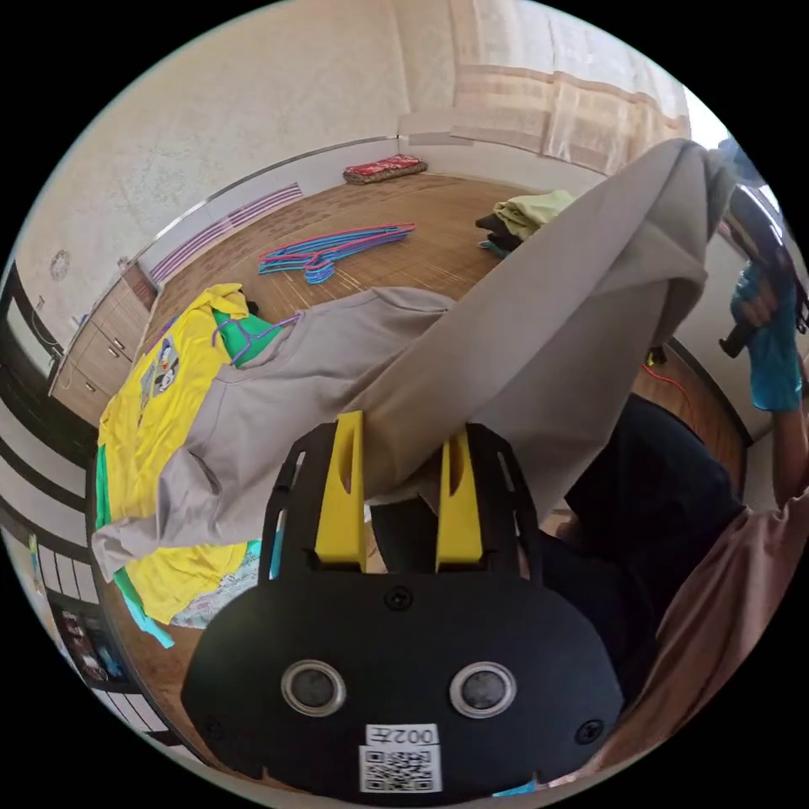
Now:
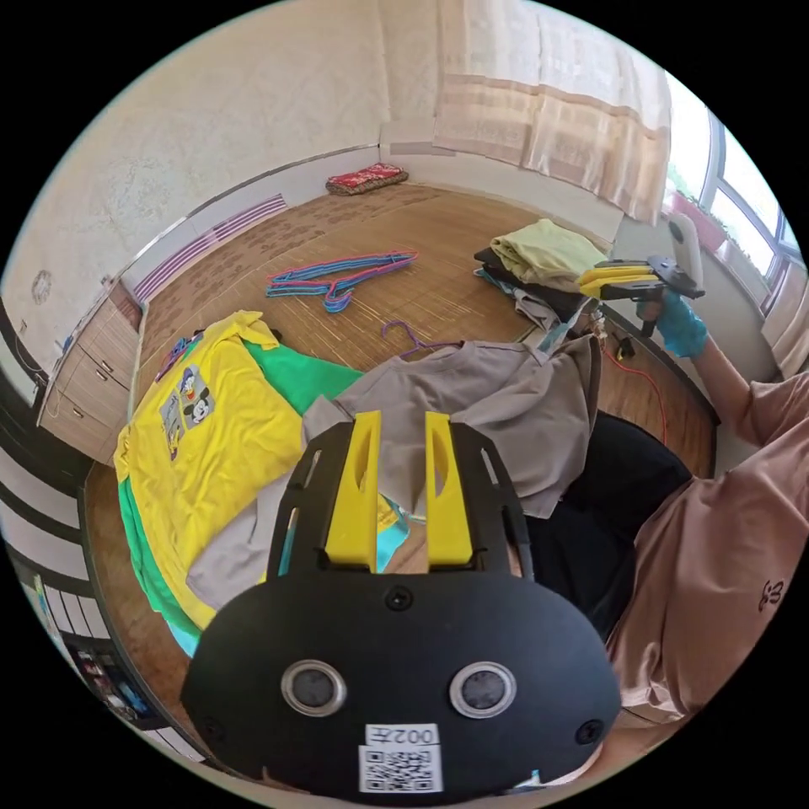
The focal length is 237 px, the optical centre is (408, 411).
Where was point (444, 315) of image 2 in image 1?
[433, 283]
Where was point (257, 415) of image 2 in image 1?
[205, 383]
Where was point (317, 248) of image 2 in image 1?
[319, 228]
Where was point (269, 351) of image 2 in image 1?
[236, 321]
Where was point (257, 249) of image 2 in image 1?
[266, 232]
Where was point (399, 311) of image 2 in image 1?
[382, 280]
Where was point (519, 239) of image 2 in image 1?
[527, 201]
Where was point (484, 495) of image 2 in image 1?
on the gripper
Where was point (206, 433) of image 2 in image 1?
[166, 401]
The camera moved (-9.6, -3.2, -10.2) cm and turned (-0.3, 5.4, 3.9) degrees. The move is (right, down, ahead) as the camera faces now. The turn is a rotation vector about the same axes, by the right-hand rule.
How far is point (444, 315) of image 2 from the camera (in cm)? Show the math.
Match in image 1: (433, 283)
Lens distortion: too large to triangulate
Depth ≈ 54.2 cm
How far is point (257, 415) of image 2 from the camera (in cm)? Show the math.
Match in image 1: (205, 383)
Lens distortion: too large to triangulate
Depth ≈ 37.2 cm
